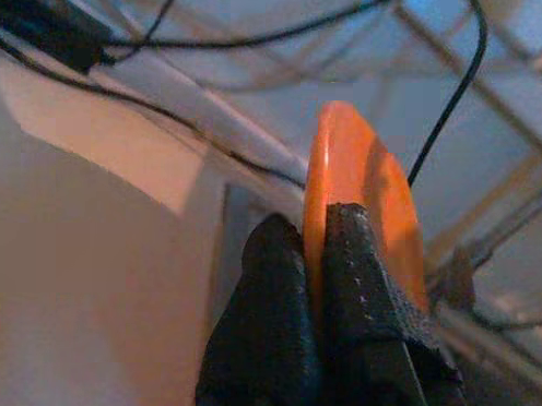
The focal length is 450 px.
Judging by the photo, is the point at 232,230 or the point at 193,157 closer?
the point at 232,230

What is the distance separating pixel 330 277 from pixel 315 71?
363 mm

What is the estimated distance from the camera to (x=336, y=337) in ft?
0.210

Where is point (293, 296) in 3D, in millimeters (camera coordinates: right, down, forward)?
(3, 14, 66)

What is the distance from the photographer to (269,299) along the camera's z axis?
0.215 feet

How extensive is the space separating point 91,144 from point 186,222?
0.081 metres

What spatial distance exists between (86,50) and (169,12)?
0.248 ft

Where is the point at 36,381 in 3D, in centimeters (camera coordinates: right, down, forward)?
(-8.2, 6.3, 15.3)

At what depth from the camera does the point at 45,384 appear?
15.4cm

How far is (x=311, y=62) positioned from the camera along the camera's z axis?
403 mm

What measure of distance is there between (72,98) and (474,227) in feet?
1.374

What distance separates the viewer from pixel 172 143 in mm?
367

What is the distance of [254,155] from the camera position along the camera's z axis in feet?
1.434

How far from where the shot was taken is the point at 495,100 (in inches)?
16.15

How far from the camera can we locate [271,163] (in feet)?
1.454

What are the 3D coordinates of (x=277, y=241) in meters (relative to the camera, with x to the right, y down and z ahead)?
(0.001, 0.007, 0.078)

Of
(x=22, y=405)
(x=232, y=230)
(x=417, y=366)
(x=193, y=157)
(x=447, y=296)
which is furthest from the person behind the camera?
(x=447, y=296)

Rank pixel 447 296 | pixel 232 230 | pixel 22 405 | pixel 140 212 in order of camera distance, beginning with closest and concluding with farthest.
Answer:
pixel 22 405, pixel 140 212, pixel 232 230, pixel 447 296

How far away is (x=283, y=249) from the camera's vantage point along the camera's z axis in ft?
0.248

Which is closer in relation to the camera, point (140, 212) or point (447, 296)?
point (140, 212)

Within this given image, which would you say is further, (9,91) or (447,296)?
(447,296)

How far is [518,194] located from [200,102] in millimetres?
344

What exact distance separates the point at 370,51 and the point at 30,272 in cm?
32.8
